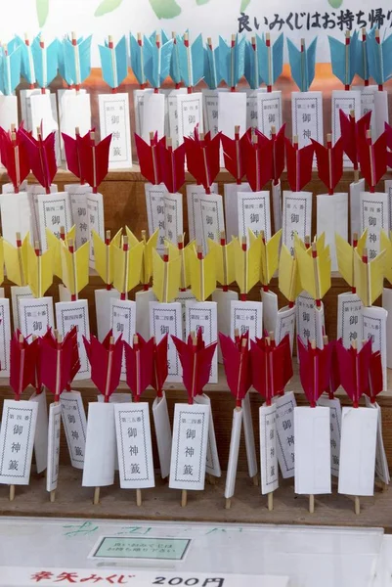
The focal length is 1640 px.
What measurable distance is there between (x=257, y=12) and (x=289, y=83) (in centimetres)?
24

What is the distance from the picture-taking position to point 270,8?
4.87 m

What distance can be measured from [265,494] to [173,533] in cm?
32

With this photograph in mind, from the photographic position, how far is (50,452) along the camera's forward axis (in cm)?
377

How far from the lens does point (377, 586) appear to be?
330cm

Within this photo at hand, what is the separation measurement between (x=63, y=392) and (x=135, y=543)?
1.58 feet

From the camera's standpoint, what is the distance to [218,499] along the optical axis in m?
3.86

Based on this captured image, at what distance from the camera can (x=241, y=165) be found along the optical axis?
13.8 ft

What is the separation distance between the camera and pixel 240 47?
4.65 meters

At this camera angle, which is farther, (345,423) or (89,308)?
(89,308)

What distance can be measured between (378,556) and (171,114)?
5.82 feet

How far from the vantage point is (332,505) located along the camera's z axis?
3791mm

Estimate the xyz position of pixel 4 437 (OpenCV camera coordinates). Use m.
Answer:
(-0.44, 0.33, 3.80)

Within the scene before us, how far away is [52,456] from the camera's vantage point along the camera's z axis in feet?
12.4

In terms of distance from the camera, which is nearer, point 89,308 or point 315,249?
point 315,249

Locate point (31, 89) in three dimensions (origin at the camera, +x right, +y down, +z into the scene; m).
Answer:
(-0.49, -0.61, 4.86)

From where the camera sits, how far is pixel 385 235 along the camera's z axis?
3908 millimetres

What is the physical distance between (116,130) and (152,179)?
48 centimetres

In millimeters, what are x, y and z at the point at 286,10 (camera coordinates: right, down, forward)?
(270, -841, 4866)

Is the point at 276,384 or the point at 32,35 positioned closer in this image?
the point at 276,384

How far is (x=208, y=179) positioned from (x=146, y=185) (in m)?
0.23
